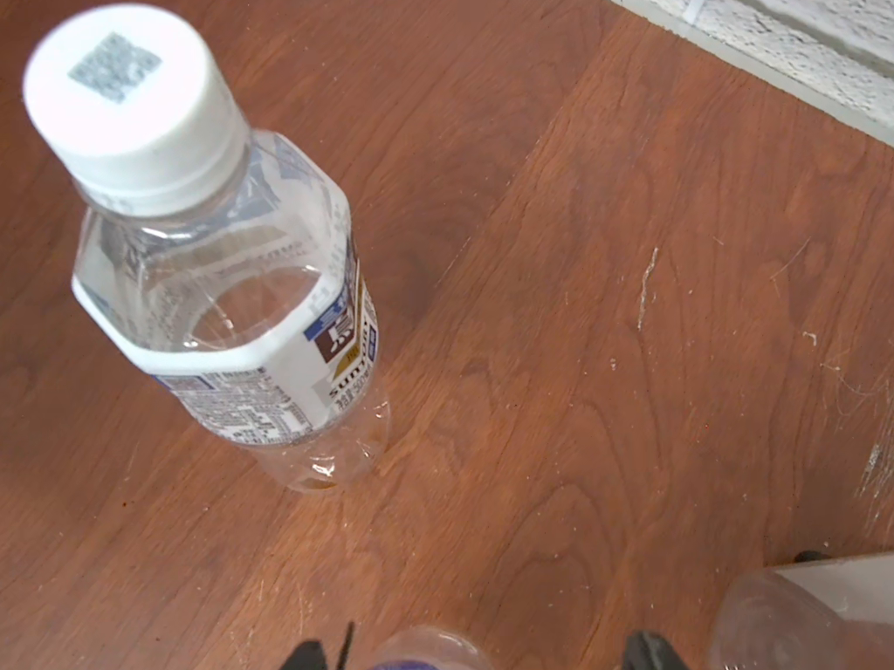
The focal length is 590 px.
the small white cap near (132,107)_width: 3 cm
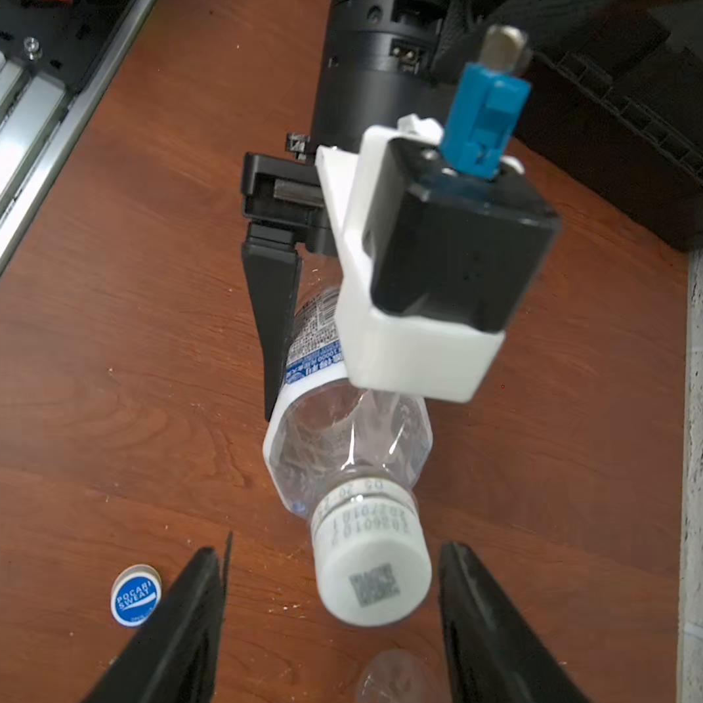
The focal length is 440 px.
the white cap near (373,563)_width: 3 cm
